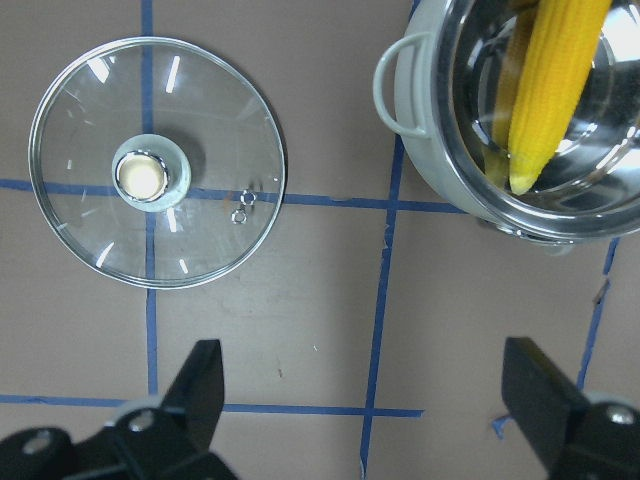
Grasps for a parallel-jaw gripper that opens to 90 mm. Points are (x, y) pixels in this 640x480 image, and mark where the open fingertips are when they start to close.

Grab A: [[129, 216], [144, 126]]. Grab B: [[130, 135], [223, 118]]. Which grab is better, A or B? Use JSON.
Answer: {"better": "A", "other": "slips"}

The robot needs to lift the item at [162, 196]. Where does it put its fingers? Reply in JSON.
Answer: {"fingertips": [[133, 134], [167, 214]]}

